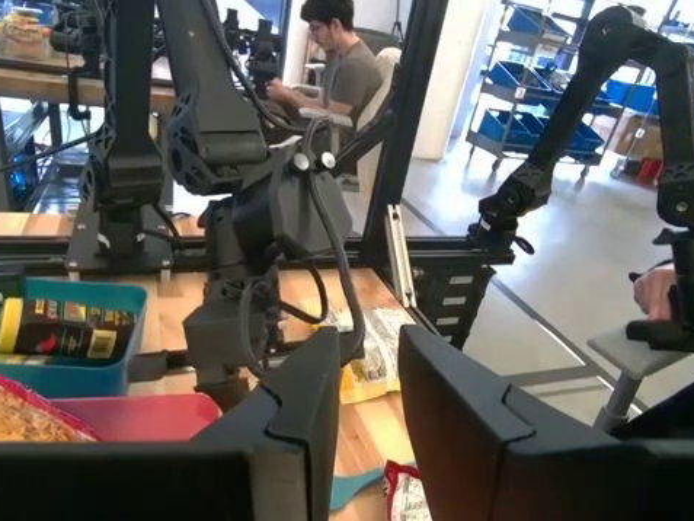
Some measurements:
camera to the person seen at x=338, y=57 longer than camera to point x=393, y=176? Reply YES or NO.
YES
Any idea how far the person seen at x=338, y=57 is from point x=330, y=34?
I get 0.4 feet.
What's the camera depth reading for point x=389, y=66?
7.1 feet.
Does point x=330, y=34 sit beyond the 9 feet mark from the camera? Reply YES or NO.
NO
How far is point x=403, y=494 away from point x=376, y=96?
roughly 6.5 feet
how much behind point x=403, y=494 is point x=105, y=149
0.5 feet, approximately.
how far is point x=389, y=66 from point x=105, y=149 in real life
6.1 feet
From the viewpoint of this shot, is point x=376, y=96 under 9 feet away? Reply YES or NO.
YES
